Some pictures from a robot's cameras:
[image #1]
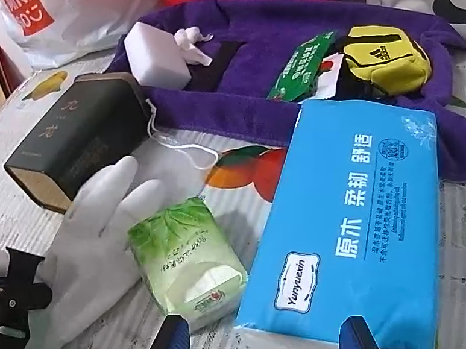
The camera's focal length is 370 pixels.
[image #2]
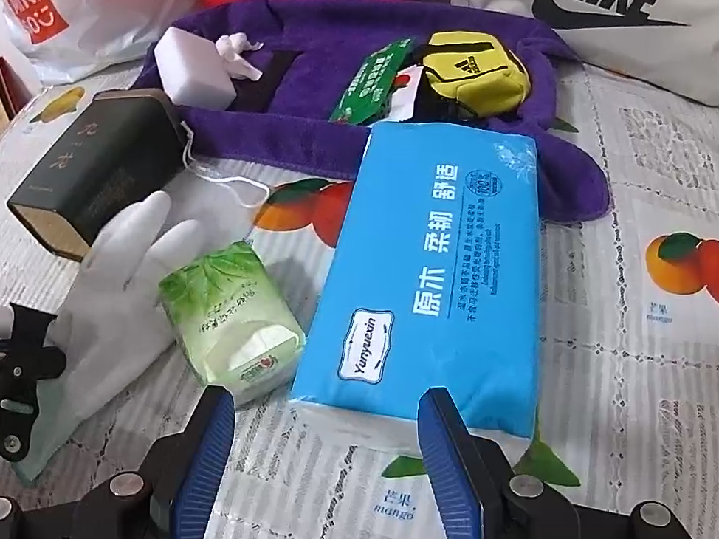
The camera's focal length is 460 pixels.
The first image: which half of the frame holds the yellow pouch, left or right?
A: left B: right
B
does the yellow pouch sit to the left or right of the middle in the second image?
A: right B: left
A
